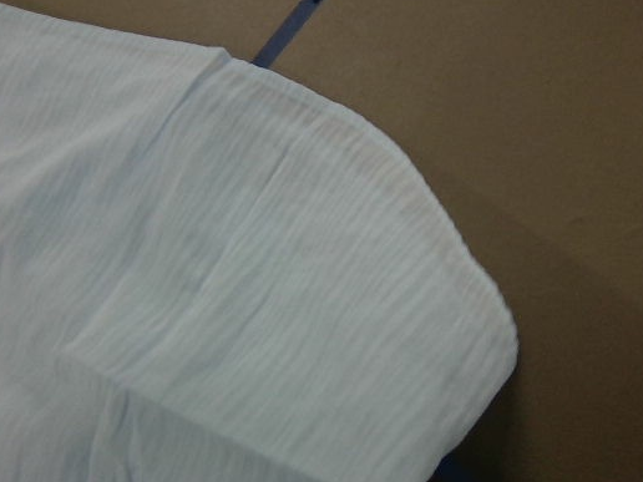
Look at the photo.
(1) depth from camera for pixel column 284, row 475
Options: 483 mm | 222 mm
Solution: 222 mm
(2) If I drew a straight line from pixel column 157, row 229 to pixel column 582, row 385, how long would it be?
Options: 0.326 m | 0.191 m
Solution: 0.191 m
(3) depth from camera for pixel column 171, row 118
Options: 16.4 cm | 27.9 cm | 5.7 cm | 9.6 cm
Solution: 27.9 cm
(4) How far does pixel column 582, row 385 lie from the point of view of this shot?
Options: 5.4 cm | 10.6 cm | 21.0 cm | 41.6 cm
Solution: 21.0 cm
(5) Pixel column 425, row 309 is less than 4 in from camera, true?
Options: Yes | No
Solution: No
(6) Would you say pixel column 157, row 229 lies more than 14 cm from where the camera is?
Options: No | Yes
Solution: Yes
